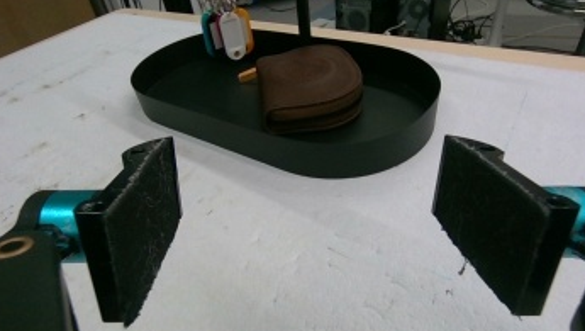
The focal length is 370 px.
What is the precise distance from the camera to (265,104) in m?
0.294

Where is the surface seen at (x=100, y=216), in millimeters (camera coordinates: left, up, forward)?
(35, -9, 65)

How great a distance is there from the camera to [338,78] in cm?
29.7

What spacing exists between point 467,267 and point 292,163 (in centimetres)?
12.3

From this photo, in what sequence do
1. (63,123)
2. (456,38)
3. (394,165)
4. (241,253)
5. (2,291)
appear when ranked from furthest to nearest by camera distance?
1. (456,38)
2. (63,123)
3. (394,165)
4. (241,253)
5. (2,291)

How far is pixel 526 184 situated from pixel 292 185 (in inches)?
7.03

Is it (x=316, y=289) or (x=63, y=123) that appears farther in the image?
(x=63, y=123)

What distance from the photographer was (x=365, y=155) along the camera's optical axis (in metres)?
0.240

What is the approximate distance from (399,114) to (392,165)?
65mm

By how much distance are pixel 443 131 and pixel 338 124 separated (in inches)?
3.07

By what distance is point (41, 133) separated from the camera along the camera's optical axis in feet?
1.161

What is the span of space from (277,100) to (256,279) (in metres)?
0.145

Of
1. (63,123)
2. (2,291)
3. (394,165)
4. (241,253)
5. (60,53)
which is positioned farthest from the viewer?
(60,53)

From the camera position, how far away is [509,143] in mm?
260

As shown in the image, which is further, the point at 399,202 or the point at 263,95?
the point at 263,95

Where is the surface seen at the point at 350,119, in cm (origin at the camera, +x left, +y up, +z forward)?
(-4.6, 3.6, 29.9)

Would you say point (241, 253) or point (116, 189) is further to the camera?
point (241, 253)

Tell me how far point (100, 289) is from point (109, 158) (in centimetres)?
26.5

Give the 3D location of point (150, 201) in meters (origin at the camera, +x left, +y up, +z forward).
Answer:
(0.033, -0.008, 0.085)

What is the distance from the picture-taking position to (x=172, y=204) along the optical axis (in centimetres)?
10.0

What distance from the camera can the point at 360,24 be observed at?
1542 millimetres

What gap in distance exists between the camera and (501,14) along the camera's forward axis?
152.5 centimetres

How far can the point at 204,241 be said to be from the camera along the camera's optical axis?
222mm
